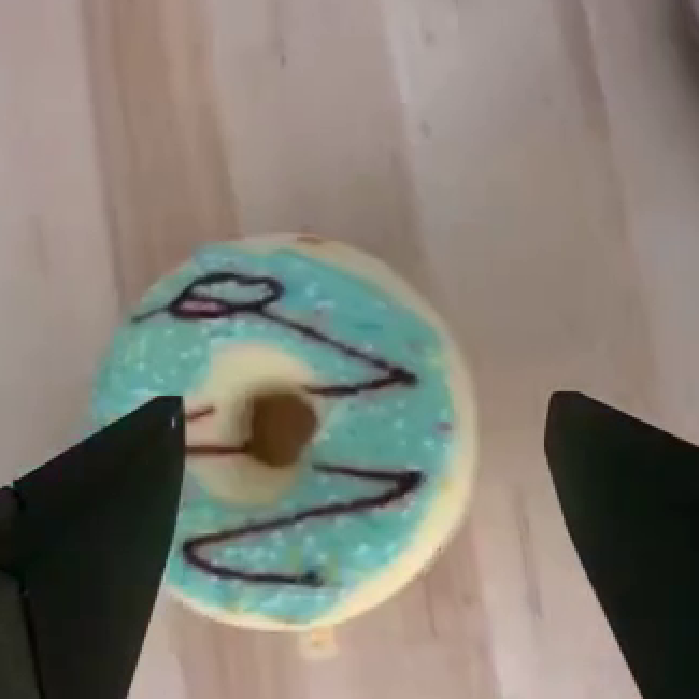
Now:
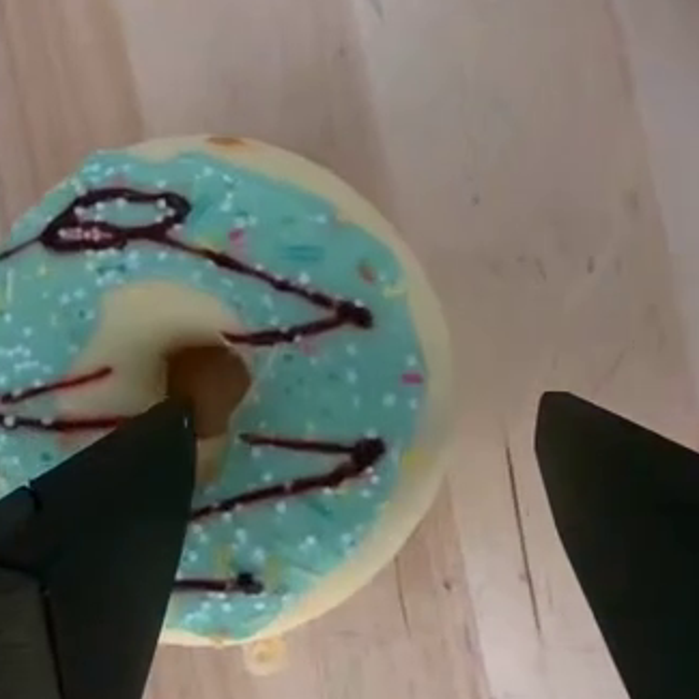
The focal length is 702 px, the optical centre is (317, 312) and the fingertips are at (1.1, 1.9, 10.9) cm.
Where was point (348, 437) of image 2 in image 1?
[395, 469]
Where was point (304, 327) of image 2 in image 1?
[365, 385]
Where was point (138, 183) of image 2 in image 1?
[246, 270]
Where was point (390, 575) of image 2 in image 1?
[420, 589]
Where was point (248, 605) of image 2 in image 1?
[312, 596]
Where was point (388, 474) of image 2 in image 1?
[423, 499]
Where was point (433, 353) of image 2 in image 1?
[461, 408]
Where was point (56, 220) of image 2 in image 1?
[181, 295]
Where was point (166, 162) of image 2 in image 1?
[267, 255]
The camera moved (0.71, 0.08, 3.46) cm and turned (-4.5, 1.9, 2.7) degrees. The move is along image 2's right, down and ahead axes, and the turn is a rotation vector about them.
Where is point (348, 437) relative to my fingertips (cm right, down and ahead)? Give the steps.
Match in image 1: (395, 469)
Lens distortion: small
Without the rotation = (395, 469) rotated by (4.5, -1.9, -2.7) degrees = (376, 408)
Parallax in y = 408 − 437 = -29 px
Pixels from centre = 408 − 312 = 96 px
Depth = (focal length × move down − pixels from centre × move ahead) / parallax = (702 × 0.08 − 96 × 3.46) / (-29) = (56.16 − 332.16) / (-29) = -276 / (-29) = 9.5 cm
Right of the camera = (x − centre x) × depth / focal length = (348 − 317) × 9.5 / 702 = 0.4 cm
Down from the camera = (y − centre y) × depth / focal length = (437 − 312) × 9.5 / 702 = 1.7 cm
Offset = (right, down, depth) − fingertips = (0.4, 1.7, 9.5) − (1.1, 1.9, 10.9) = (-0.7, -0.2, -1.4) cm
Between the fingers? yes
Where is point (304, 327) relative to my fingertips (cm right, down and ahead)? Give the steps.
Match in image 1: (365, 385)
Lens distortion: small
Without the rotation = (365, 385) rotated by (4.5, -1.9, -2.7) degrees = (344, 328)
Parallax in x = 344 − 304 = 40 px
Pixels from centre = 344 − 317 = 27 px
Depth = (focal length × move right − pixels from centre × move ahead) / parallax = (702 × 0.71 − 27 × 3.46) / 40 = (498.42 − 93.42) / 40 = 405 / 40 = 10.1 cm
Right of the camera = (x − centre x) × depth / focal length = (304 − 317) × 10.1 / 702 = -0.2 cm
Down from the camera = (y − centre y) × depth / focal length = (327 − 312) × 10.1 / 702 = 0.2 cm
Offset = (right, down, depth) − fingertips = (-0.2, 0.2, 10.1) − (1.1, 1.9, 10.9) = (-1.3, -1.7, -0.8) cm
Between the fingers? no
